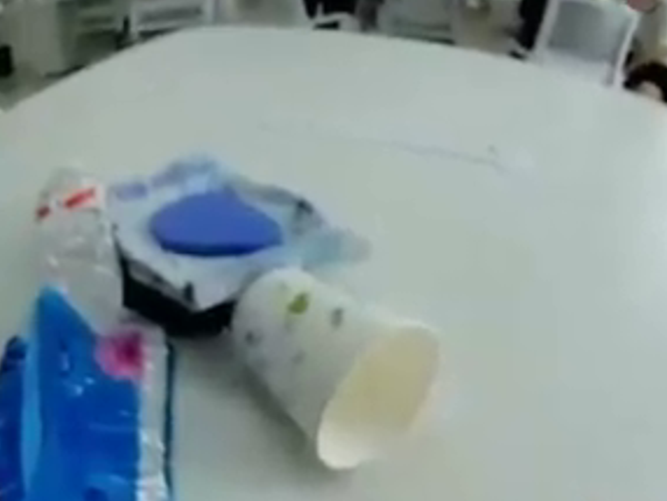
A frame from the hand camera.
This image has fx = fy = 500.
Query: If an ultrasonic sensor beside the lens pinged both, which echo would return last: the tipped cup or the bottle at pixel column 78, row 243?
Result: the bottle
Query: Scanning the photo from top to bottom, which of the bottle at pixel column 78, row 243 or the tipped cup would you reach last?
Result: the tipped cup
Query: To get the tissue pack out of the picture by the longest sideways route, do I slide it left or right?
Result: right
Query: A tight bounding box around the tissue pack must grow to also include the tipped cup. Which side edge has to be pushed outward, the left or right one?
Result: right
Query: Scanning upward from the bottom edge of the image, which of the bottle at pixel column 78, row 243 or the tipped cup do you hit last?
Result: the bottle
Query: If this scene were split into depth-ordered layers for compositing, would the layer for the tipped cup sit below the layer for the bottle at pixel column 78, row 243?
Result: no
